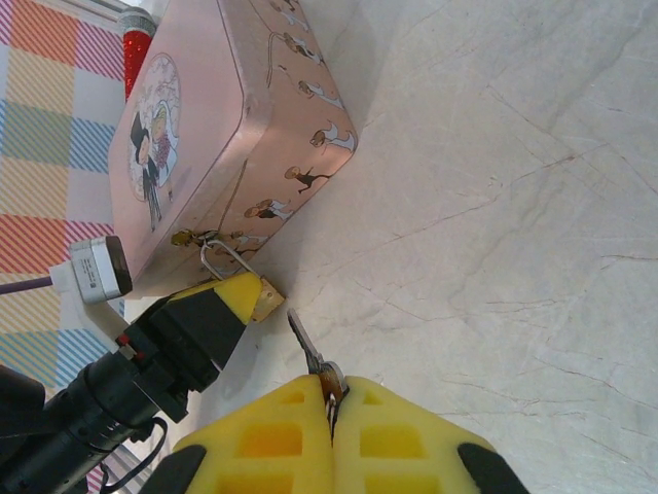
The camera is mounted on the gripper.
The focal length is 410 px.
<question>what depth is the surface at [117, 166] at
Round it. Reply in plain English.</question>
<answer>The scene depth at the surface at [117, 166] is 39 centimeters.</answer>
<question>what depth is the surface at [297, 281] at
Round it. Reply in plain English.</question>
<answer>The scene depth at the surface at [297, 281] is 31 centimeters.</answer>
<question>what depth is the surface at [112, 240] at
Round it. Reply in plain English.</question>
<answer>The scene depth at the surface at [112, 240] is 28 centimeters.</answer>
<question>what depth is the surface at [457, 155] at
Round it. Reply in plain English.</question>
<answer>The scene depth at the surface at [457, 155] is 22 centimeters.</answer>
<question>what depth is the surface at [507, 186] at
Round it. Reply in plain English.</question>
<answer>The scene depth at the surface at [507, 186] is 19 centimeters.</answer>
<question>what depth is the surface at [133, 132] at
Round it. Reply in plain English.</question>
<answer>The scene depth at the surface at [133, 132] is 36 centimeters.</answer>
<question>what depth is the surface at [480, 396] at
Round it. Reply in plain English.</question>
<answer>The camera sees the surface at [480, 396] at a depth of 20 centimeters.</answer>
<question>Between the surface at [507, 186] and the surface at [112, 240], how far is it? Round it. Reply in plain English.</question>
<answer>The surface at [112, 240] and the surface at [507, 186] are 25 centimeters apart.</answer>
